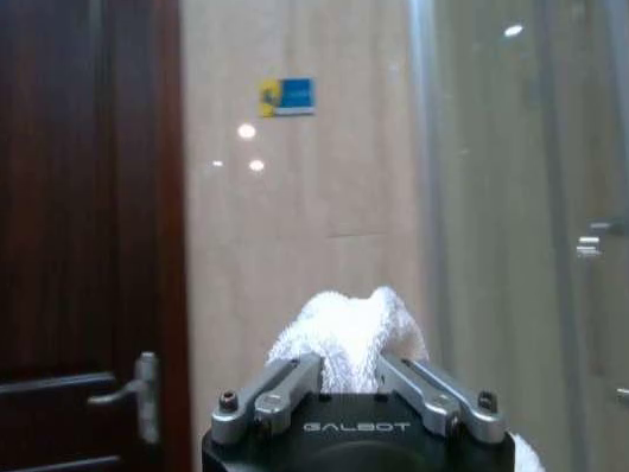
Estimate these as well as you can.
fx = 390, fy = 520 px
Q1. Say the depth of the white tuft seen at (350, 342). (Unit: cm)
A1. 18.1

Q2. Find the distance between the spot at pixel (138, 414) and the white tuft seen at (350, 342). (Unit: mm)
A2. 850

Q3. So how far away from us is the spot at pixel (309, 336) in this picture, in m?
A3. 0.186

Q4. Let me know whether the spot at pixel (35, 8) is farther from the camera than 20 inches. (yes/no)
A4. yes

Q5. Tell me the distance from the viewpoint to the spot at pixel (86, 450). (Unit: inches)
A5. 34.5

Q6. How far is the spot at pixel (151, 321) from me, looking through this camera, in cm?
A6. 89.9

